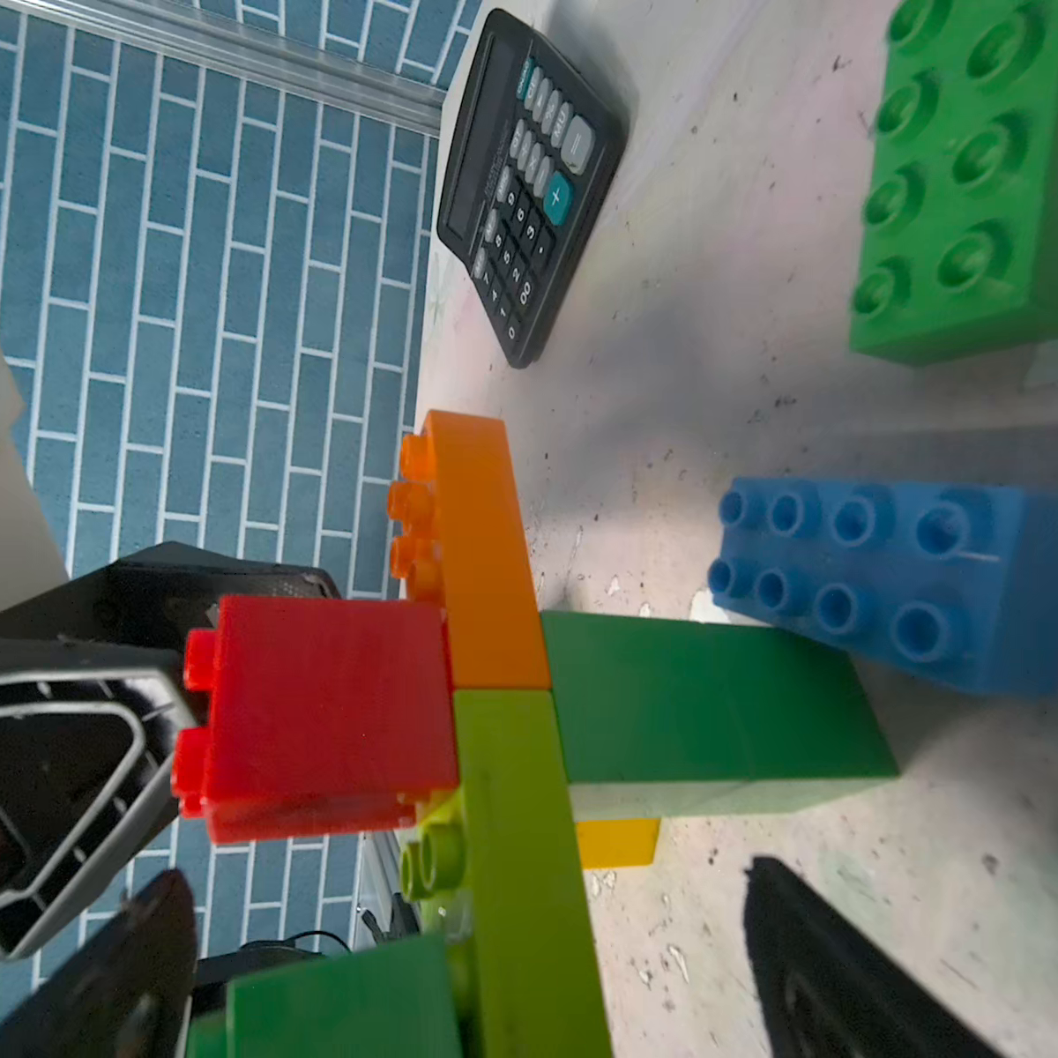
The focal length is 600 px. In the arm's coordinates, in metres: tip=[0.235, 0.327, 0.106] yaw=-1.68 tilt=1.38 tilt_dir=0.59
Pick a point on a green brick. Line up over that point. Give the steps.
Green brick: pixel (1012, 82)
Where the gripper would land: (458, 888)
Offset right in the image ≈ 0.067 m
Offset up in the image ≈ 0.115 m
Image right, in the arm's axes = (cos(yaw), sin(yaw)) = (cos(-1.68), sin(-1.68)) = (-0.109, -0.994)
Image up, in the arm's axes = (-sin(yaw), cos(yaw)) = (0.994, -0.109)
Move = offset right × image right + offset up × image up = 0.067 × (-0.109, -0.994) + 0.115 × (0.994, -0.109) = (0.107, -0.079) m
Goal = tip + move = (0.235, 0.327) + (0.107, -0.079) = (0.342, 0.248) m
Distance to move = √(0.107² + (-0.079)²) = 0.133 m
Lined up before the move (within 0.02 m)? 0.133 ≥ 0.02, so no
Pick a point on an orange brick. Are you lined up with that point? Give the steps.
Orange brick: pixel (459, 553)
Where the gripper would land: (458, 888)
Offset right in the image ≈ -0.005 m
Offset up in the image ≈ 0.056 m
Image right, in the arm's axes = (cos(yaw), sin(yaw)) = (cos(-1.68), sin(-1.68)) = (-0.109, -0.994)
Image up, in the arm's axes = (-sin(yaw), cos(yaw)) = (0.994, -0.109)
Move = offset right × image right + offset up × image up = -0.005 × (-0.109, -0.994) + 0.056 × (0.994, -0.109) = (0.056, -0.001) m
Goal = tip + move = (0.235, 0.327) + (0.056, -0.001) = (0.291, 0.326) m
Distance to move = √(0.056² + (-0.001)²) = 0.056 m
Lined up (within 0.02 m)? 0.056 ≥ 0.02, so no
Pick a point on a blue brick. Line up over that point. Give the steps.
Blue brick: pixel (935, 578)
Where the gripper would land: (458, 888)
Offset right in the image ≈ 0.033 m
Offset up in the image ≈ 0.046 m
Image right, in the arm's axes = (cos(yaw), sin(yaw)) = (cos(-1.68), sin(-1.68)) = (-0.109, -0.994)
Image up, in the arm's axes = (-sin(yaw), cos(yaw)) = (0.994, -0.109)
Move = offset right × image right + offset up × image up = 0.033 × (-0.109, -0.994) + 0.046 × (0.994, -0.109) = (0.042, -0.038) m
Goal = tip + move = (0.235, 0.327) + (0.042, -0.038) = (0.277, 0.289) m
Distance to move = √(0.042² + (-0.038)²) = 0.057 m
Lined up before the move (within 0.02 m)? 0.057 ≥ 0.02, so no
